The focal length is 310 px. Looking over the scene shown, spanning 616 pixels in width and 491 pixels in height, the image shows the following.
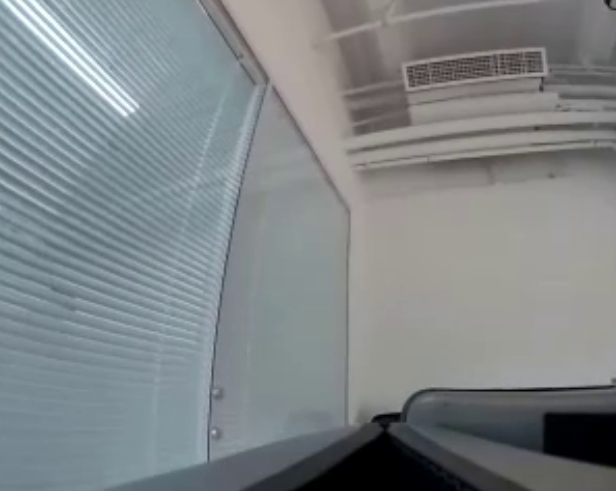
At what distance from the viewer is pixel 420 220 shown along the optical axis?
2.119 metres

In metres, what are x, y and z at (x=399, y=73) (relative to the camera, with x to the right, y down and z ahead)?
(0.607, -1.243, 2.015)

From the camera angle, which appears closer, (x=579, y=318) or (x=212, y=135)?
(x=212, y=135)

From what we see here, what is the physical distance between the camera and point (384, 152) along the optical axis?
199.9 cm

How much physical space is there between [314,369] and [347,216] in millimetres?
1089

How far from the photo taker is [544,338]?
1.527m

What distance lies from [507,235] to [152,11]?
2183mm

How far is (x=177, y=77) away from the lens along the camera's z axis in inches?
30.04

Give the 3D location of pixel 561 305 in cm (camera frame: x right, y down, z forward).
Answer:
(159.0, 38.2, 155.8)

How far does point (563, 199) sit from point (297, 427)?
228.2 centimetres

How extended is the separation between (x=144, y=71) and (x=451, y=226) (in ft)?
6.416

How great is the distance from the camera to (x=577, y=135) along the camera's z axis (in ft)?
5.087

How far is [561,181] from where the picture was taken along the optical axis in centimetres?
186.1

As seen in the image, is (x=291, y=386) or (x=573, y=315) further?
(x=573, y=315)

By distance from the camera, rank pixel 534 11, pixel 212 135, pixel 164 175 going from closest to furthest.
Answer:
pixel 164 175 → pixel 212 135 → pixel 534 11

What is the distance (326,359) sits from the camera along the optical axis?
150.4 centimetres

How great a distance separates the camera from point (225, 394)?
0.820 m

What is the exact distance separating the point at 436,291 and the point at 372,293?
424 millimetres

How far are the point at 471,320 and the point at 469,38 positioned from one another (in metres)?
1.880

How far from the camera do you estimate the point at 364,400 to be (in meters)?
1.766

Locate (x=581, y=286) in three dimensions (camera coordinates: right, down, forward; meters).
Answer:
(1.764, 0.264, 1.543)

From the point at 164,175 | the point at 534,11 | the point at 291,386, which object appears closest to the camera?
the point at 164,175

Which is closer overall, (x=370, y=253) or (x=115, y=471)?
(x=115, y=471)
